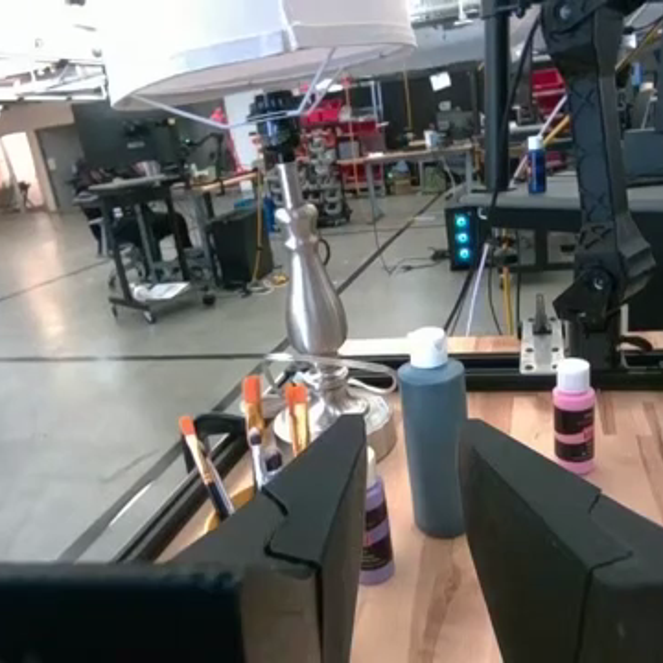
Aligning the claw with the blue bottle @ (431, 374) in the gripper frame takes 42 millimeters to the right and 115 millimeters down.
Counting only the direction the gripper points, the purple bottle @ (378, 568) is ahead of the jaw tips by 249 millimeters.
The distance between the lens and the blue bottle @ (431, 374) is 426 millimeters.
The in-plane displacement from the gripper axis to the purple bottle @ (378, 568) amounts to 4 millimeters to the right and 247 millimeters down.
